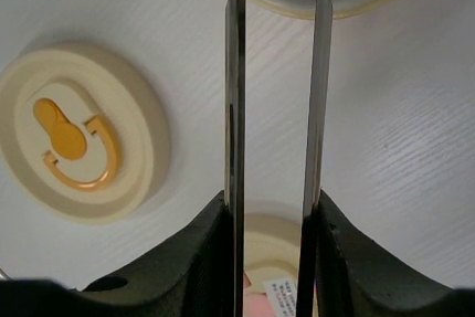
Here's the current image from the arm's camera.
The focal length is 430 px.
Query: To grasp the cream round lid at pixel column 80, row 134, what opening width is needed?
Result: approximately 11.2 centimeters
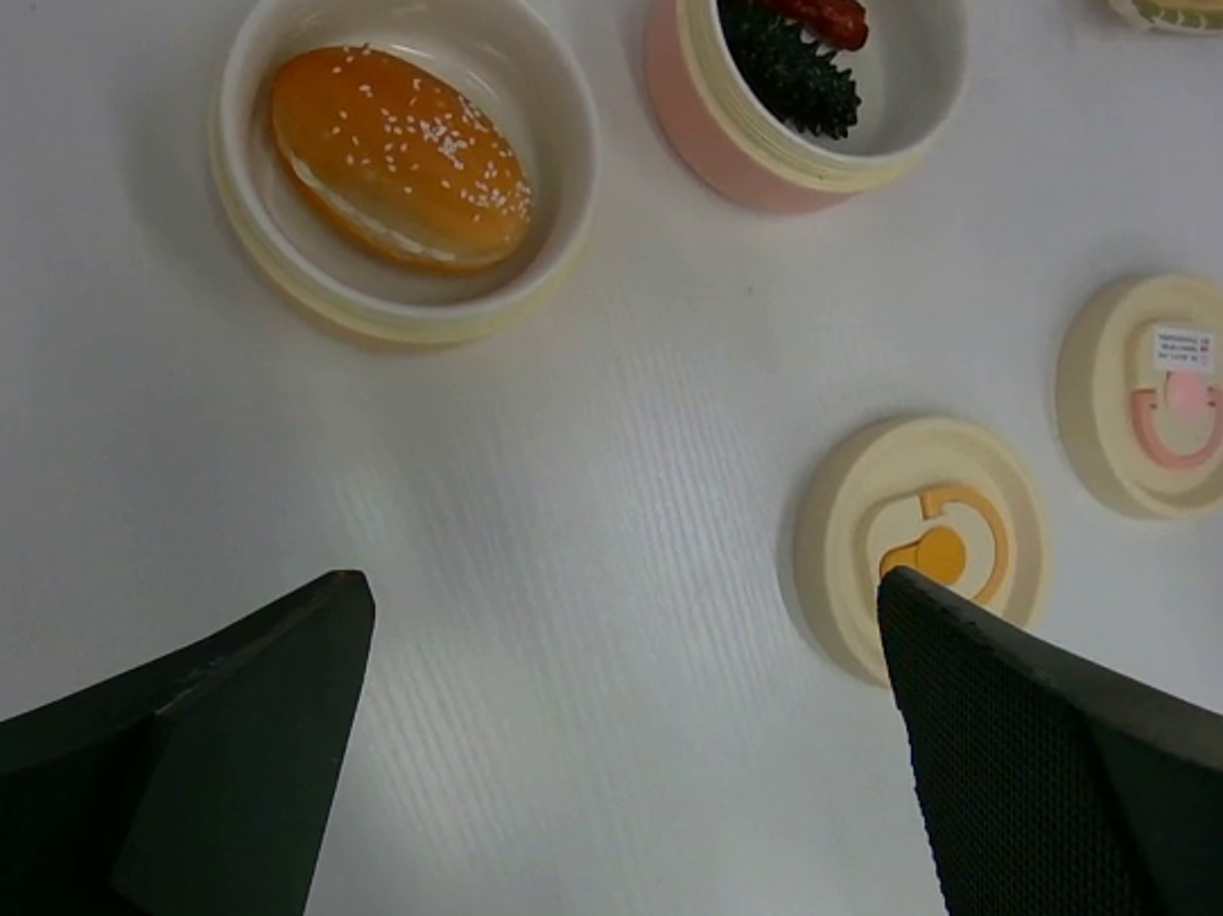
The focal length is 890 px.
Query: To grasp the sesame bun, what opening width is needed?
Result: approximately 5.2 centimeters
